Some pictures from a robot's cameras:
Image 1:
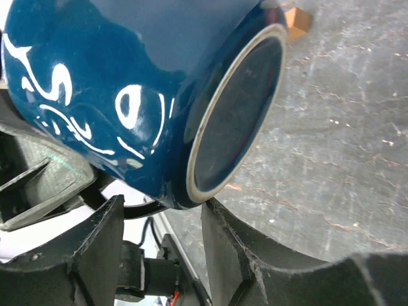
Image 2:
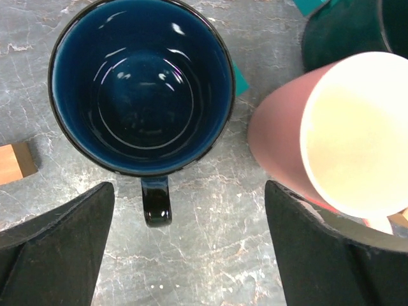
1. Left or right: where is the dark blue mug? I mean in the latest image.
left
